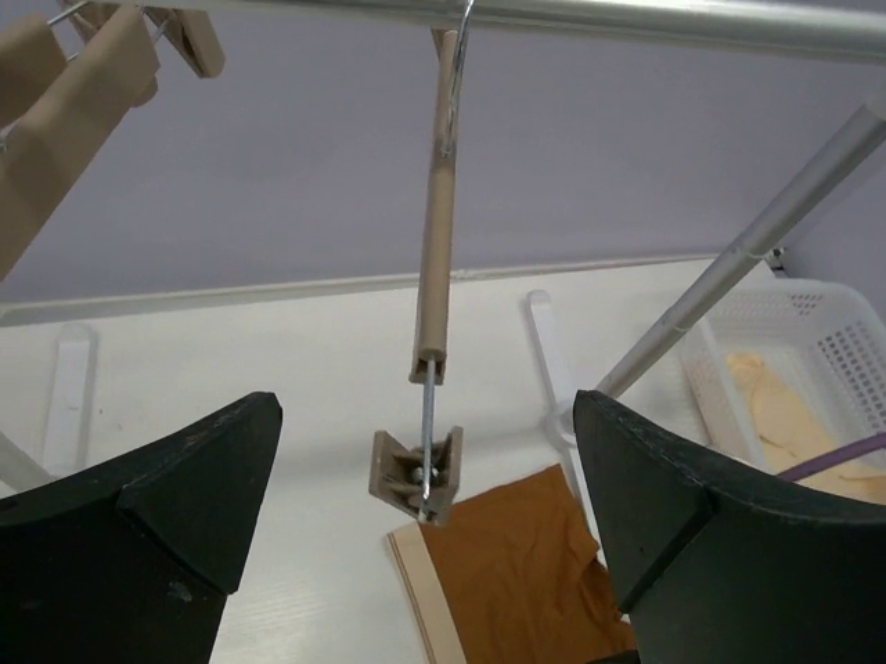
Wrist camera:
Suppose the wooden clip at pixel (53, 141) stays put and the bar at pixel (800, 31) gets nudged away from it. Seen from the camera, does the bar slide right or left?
Right.
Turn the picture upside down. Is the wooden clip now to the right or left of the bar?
Right.
